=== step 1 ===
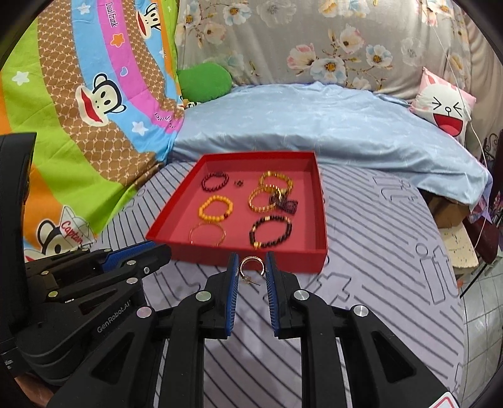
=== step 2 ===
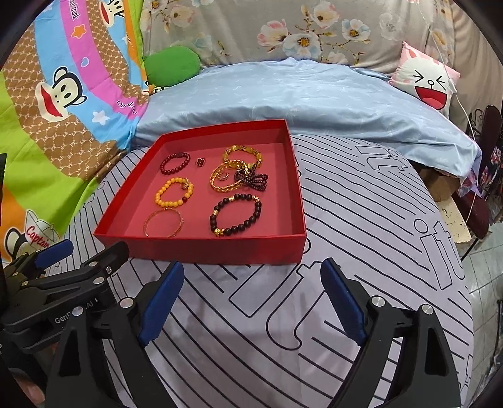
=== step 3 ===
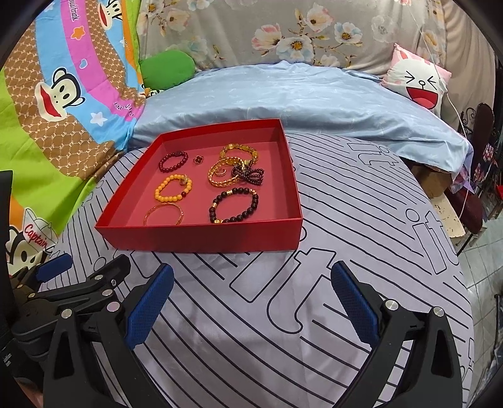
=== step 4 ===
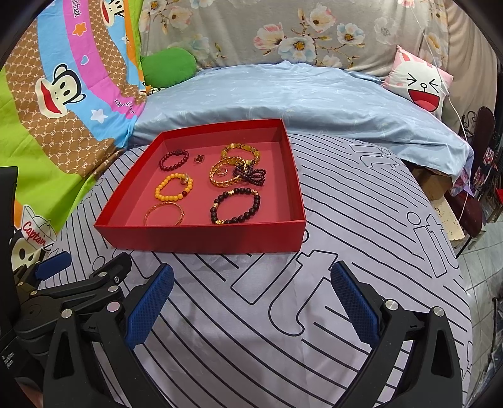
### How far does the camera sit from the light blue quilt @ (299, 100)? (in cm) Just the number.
44.3

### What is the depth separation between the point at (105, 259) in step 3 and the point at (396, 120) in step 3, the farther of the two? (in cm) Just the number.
17.5

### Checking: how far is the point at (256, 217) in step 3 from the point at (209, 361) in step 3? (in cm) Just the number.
16.6

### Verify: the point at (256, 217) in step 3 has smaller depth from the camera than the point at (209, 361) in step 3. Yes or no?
No.

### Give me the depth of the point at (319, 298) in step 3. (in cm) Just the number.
16.0

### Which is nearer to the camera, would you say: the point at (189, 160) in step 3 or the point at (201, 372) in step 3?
point at (201, 372) in step 3

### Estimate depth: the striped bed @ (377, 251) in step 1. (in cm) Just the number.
23.3

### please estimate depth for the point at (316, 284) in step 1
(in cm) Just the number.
21.9

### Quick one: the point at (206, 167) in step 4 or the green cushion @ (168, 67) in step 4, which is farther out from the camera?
green cushion @ (168, 67) in step 4

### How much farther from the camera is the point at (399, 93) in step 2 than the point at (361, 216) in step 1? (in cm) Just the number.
27.9

